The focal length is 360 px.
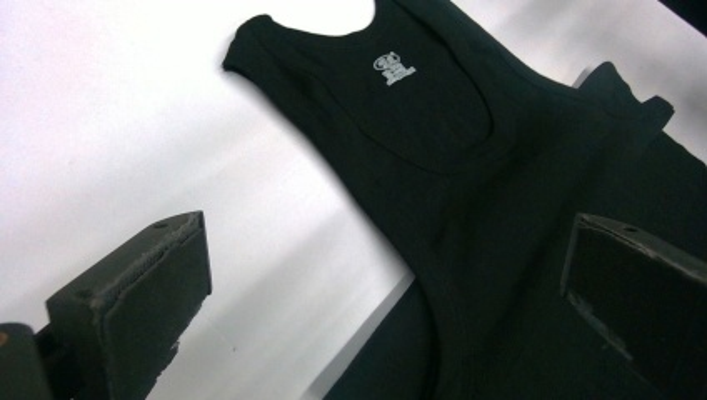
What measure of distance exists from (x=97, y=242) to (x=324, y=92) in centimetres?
14.9

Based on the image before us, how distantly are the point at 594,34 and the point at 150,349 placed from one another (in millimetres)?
456

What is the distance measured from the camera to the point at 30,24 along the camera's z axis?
20.0 centimetres

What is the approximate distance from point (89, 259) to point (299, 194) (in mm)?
103

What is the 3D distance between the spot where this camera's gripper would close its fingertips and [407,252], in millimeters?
95

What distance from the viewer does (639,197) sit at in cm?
27.9

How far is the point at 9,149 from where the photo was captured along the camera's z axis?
17.2 cm

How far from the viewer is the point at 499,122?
10.54 inches

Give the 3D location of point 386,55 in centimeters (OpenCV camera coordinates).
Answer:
(2.4, -10.6, 26.4)

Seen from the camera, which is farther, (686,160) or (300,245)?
(686,160)

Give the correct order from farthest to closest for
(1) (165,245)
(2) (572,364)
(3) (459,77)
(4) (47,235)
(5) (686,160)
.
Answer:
1. (5) (686,160)
2. (3) (459,77)
3. (2) (572,364)
4. (4) (47,235)
5. (1) (165,245)

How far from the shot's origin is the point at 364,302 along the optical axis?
0.190 m

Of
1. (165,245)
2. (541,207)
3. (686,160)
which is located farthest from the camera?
(686,160)

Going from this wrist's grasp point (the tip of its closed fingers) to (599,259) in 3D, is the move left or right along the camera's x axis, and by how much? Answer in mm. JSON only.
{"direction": "right", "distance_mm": 45}

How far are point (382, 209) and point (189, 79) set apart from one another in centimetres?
13.8

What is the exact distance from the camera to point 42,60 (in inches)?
7.62

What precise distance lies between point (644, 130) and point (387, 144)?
0.814 feet

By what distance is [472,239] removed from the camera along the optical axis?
0.220 meters

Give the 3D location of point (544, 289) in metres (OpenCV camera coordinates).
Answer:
(0.117, 0.055, 0.221)

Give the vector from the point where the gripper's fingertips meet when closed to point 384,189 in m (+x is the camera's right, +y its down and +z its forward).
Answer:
(0.009, -0.014, 0.103)

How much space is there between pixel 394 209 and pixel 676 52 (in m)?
0.412

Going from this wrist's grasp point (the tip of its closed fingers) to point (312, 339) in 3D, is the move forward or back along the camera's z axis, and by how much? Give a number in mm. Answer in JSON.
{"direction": "forward", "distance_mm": 62}

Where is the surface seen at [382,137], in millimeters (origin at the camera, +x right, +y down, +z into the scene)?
(19, -40, 232)

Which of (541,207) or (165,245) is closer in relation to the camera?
(165,245)

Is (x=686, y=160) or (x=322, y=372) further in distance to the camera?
(x=686, y=160)

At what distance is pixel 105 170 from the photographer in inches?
7.10

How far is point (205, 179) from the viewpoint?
192mm
